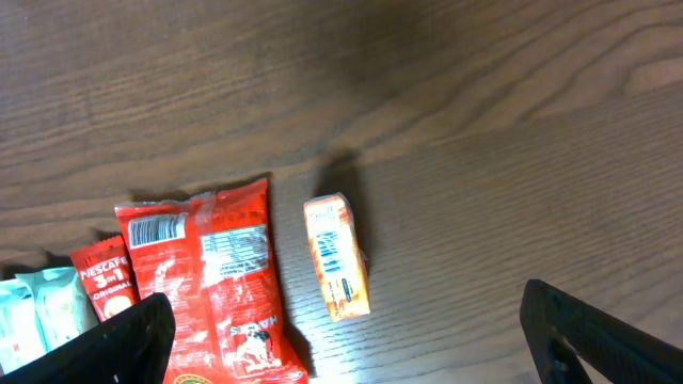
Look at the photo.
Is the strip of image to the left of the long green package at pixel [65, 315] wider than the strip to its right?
No
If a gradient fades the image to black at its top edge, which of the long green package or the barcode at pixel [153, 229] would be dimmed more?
The barcode
